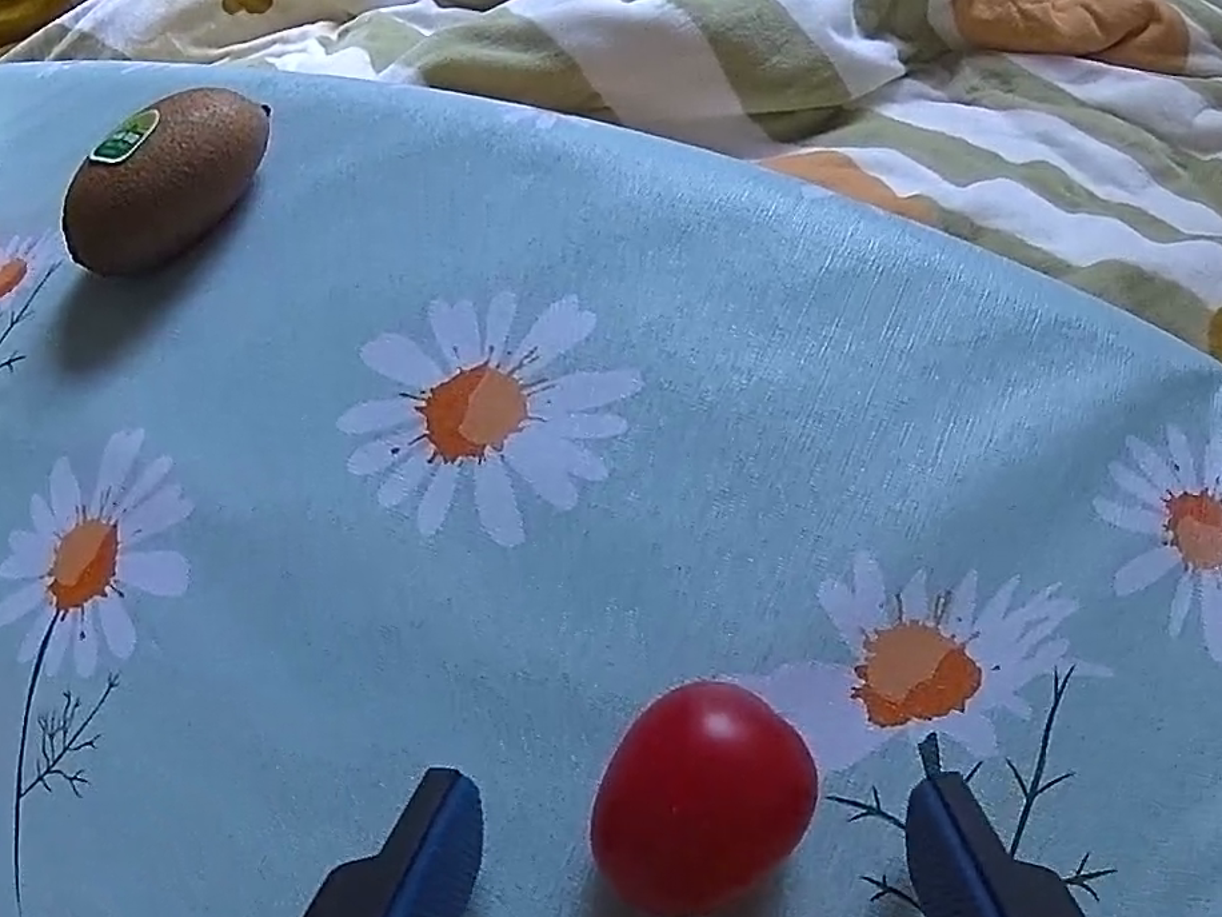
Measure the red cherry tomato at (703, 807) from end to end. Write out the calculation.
Physical size ≈ 2.8 cm
Endpoints: (627, 732), (768, 872)
Size in the image = √((768 − 627)² + (872 − 732)²) = 199 px
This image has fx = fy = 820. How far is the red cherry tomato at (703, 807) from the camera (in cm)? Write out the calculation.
Distance from the camera = focal length × physical size ÷ size in the image = 820 × 2.8 ÷ 199 = 11.5 cm
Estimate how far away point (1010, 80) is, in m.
0.500
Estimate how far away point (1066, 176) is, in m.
0.436
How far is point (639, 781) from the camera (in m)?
0.112
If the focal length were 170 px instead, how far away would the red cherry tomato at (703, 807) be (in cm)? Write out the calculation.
Distance from the camera = focal length × physical size ÷ size in the image = 170 × 2.8 ÷ 199 = 2.4 cm
